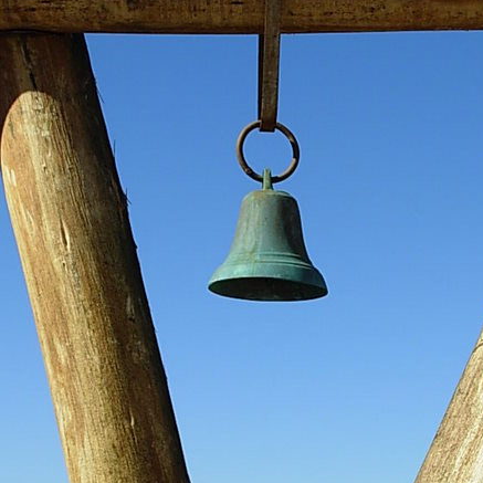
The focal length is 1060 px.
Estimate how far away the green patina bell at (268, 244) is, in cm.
251.0
